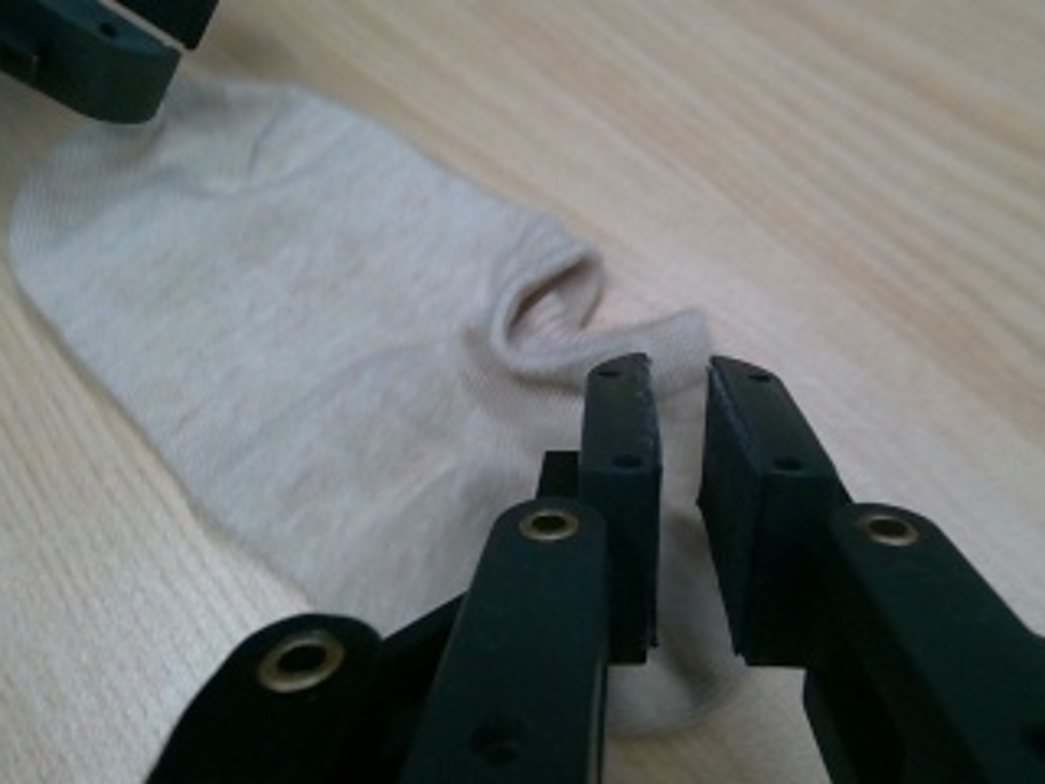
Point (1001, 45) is 0.0 inches above the table.
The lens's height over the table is 4.5 inches.
